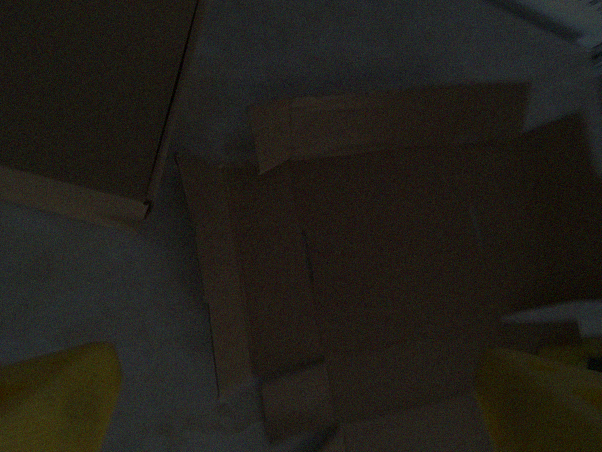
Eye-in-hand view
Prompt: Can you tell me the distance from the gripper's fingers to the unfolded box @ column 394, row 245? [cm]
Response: about 22.0 centimetres

